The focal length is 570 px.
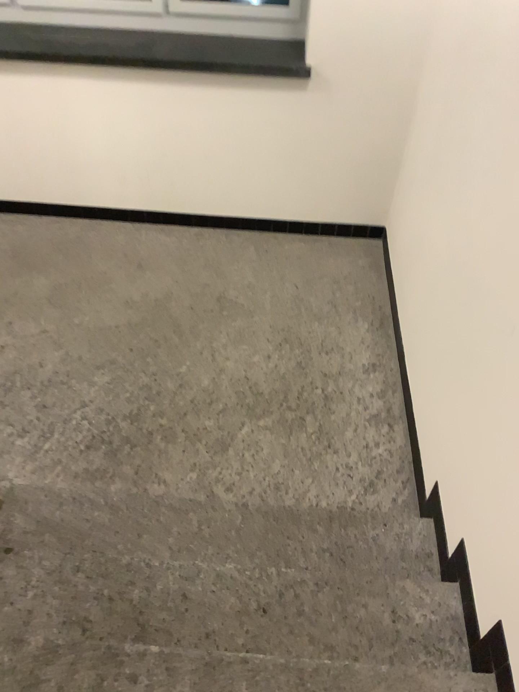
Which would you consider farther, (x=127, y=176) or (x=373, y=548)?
(x=127, y=176)

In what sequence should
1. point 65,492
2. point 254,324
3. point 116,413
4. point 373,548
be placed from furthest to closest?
point 254,324 → point 116,413 → point 65,492 → point 373,548

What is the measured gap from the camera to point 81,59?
9.71 feet

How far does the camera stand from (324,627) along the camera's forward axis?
1.61 meters

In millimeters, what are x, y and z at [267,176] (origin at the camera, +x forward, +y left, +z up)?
(3299, -53, 941)

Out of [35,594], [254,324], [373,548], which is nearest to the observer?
[35,594]

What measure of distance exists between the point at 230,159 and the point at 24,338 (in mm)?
1482

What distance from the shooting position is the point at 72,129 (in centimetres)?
319

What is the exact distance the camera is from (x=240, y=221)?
3.54m

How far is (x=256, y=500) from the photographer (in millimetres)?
2207

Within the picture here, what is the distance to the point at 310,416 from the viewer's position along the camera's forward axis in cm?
260

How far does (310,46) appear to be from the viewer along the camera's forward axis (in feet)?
9.14

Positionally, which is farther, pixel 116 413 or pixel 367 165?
pixel 367 165

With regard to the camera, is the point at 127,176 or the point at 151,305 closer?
the point at 151,305

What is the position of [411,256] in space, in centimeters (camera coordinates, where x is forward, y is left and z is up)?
(268, -72, 38)

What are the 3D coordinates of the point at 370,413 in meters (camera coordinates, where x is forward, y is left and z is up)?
(2.62, -0.51, -0.34)

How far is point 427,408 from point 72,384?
1603mm

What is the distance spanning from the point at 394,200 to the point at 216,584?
2.31m

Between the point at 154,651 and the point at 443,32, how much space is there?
2502 mm

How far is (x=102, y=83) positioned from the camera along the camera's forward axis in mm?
2996

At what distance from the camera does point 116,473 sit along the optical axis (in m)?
2.34

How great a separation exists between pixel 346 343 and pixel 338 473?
0.78m

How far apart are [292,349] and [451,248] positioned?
1.05m
